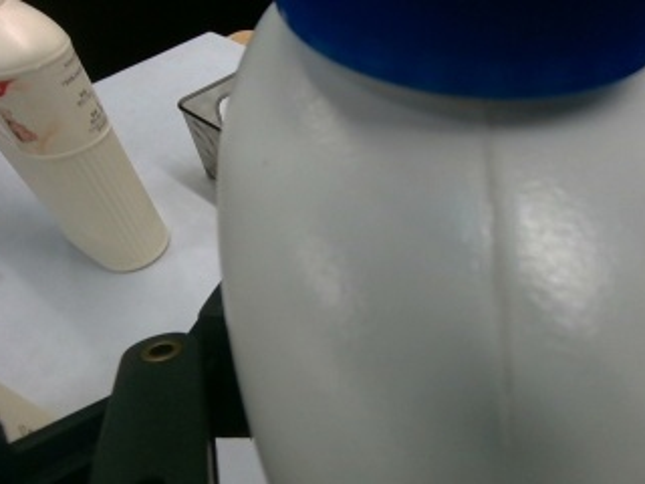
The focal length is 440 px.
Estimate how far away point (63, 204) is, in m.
0.283
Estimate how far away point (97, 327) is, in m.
0.309
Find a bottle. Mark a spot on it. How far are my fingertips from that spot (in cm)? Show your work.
Where the fingertips would meet: at (402, 267), depth ~ 11.2 cm
Bottle: at (15, 75), depth ~ 22.0 cm
Forward = object depth - fingertip depth = 22.0 - 11.2 = 10.8 cm
Right of the fingertips ~ -18.7 cm
Down from the fingertips ~ -9.0 cm
Straight-line distance = sqrt(forward**2 + right**2 + down**2) = sqrt(10.8**2 + (-18.7)**2 + (-9.0)**2) = 23.4 cm
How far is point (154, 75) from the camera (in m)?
0.533
